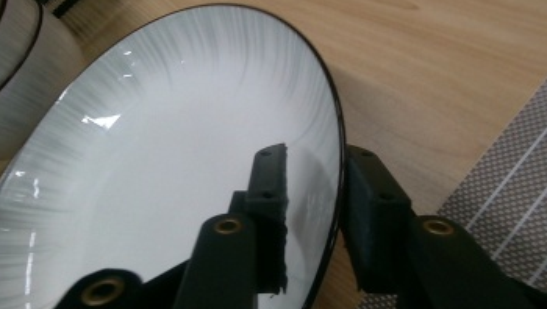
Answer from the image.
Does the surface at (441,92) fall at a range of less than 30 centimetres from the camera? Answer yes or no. yes
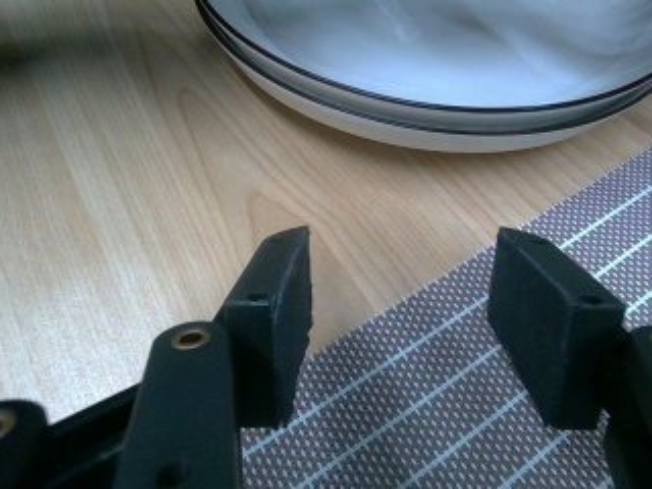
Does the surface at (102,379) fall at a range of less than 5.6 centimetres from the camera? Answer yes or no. no
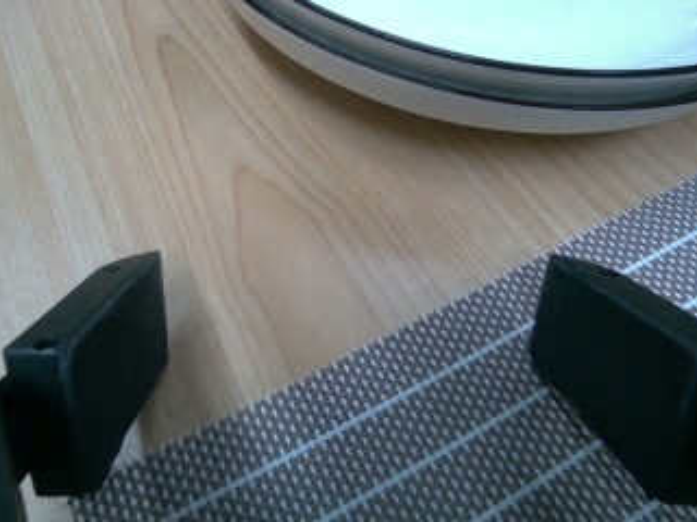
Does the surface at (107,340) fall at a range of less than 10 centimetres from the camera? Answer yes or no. yes
